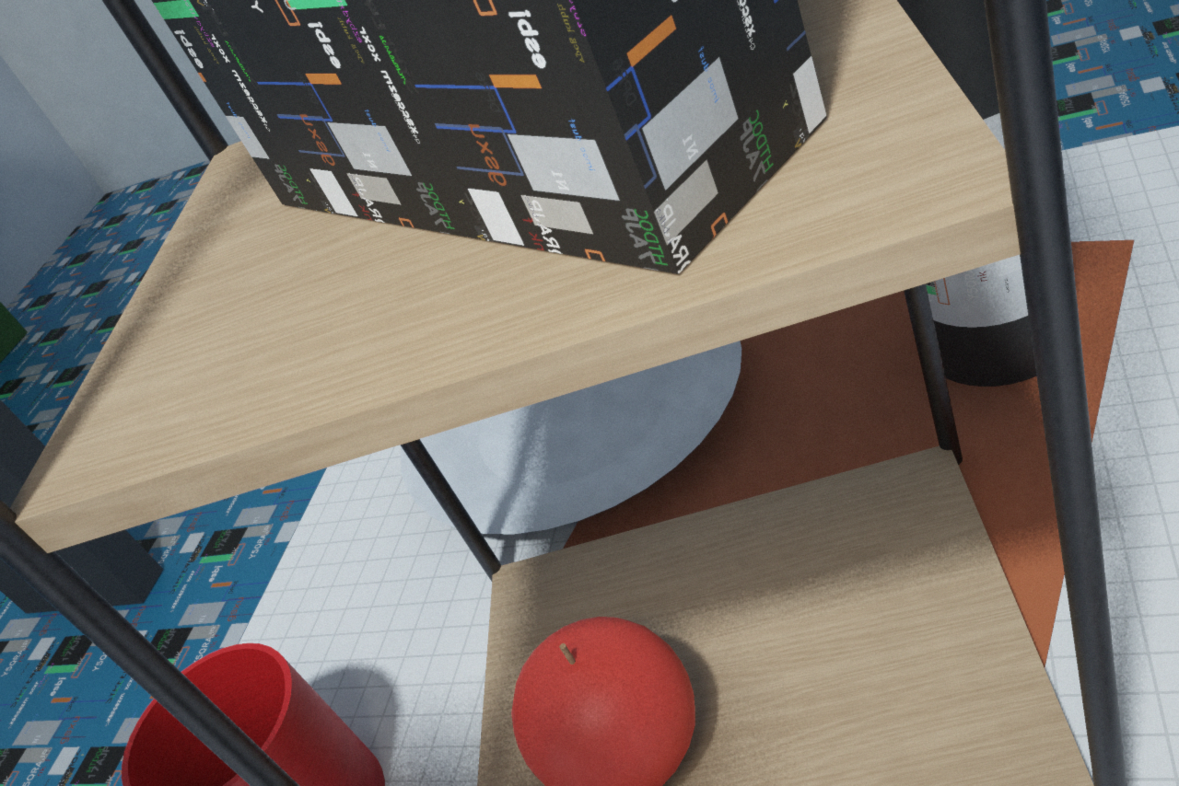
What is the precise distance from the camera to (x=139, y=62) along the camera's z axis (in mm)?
3309

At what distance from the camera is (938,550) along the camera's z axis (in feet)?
1.493

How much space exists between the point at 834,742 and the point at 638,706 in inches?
3.26

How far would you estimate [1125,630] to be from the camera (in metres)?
0.411

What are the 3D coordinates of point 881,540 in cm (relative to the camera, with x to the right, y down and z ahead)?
(13.1, 6.6, 47.0)

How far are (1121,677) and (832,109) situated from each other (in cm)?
27.3

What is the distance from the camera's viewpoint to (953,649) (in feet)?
1.370

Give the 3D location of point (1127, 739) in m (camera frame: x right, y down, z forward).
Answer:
(0.196, 0.126, 0.380)

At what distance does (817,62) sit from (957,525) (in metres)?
0.262

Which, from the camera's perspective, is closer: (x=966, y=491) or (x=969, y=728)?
(x=969, y=728)

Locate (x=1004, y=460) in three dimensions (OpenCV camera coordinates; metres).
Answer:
(0.195, 0.032, 0.493)

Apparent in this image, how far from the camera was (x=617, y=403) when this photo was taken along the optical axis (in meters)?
0.624

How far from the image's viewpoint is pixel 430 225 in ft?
0.898

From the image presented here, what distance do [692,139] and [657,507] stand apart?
1.181ft

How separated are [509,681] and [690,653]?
8.8 centimetres

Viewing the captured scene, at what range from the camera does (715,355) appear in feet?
1.995

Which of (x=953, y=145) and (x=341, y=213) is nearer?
(x=953, y=145)

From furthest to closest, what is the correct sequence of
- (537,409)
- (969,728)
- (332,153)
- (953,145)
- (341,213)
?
(537,409)
(969,728)
(341,213)
(332,153)
(953,145)

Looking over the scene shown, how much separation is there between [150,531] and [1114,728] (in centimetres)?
195.0

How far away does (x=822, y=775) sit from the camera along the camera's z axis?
0.399m

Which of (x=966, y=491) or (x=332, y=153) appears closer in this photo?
(x=332, y=153)

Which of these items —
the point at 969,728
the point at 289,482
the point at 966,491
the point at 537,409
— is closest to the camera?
the point at 969,728

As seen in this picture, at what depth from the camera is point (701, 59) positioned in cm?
20.9
